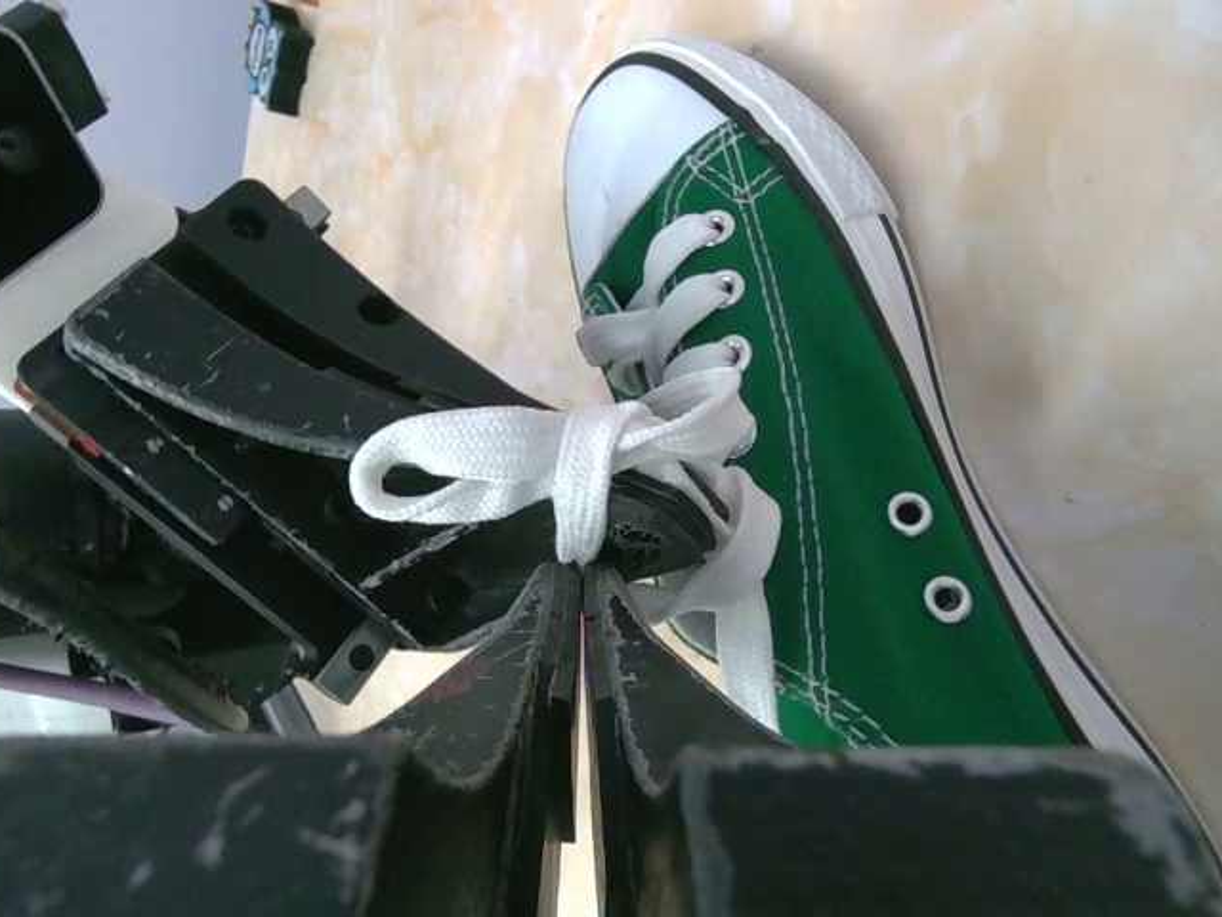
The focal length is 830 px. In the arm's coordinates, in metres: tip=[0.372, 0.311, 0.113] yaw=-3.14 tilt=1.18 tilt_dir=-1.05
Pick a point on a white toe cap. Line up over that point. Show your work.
White toe cap: at (648, 115)
Where the gripper would land: (866, 561)
Offset right in the picture ~ -0.031 m
Offset up in the picture ~ 0.113 m
Picture right, in the arm's axes = (cos(yaw), sin(yaw)) = (cos(-3.14), sin(-3.14)) = (-1.000, -0.002)
Picture up, in the arm's axes = (-sin(yaw), cos(yaw)) = (0.002, -1.000)
Move = offset right * picture right + offset up * picture up = -0.031 * (-1.000, -0.002) + 0.113 * (0.002, -1.000) = (0.031, -0.113) m
Goal = tip + move = (0.372, 0.311) + (0.031, -0.113) = (0.403, 0.198) m
Distance to move = sqrt(0.031**2 + (-0.113)**2) = 0.117 m
Lined up before the move (within 0.02 m)? 0.117 >= 0.02, so no
